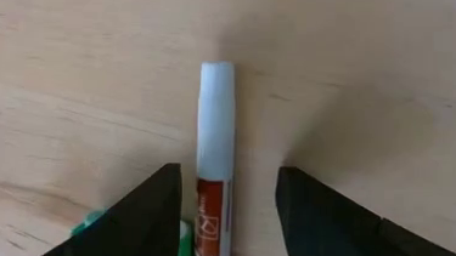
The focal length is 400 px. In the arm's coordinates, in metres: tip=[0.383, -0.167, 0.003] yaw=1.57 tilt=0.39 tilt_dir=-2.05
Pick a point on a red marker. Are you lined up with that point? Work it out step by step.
Red marker: pixel (214, 198)
Going straight down, the gripper lands at: (238, 186)
Offset right in the picture ~ -0.004 m
Offset up in the picture ~ 0.000 m
Picture right, in the arm's axes = (cos(yaw), sin(yaw)) = (cos(1.57), sin(1.57)) = (0.001, 1.000)
Picture up, in the arm's axes = (-sin(yaw), cos(yaw)) = (-1.000, 0.001)
Move = offset right * picture right + offset up * picture up = -0.004 * (0.001, 1.000) + 0.000 * (-1.000, 0.001) = (0.000, -0.004) m
Target = tip + move = (0.383, -0.167) + (0.000, -0.004) = (0.383, -0.171) m
Length of the move = sqrt(0.000**2 + (-0.004)**2) = 0.004 m
Lined up (within 0.02 m)? 0.004 < 0.02, so yes
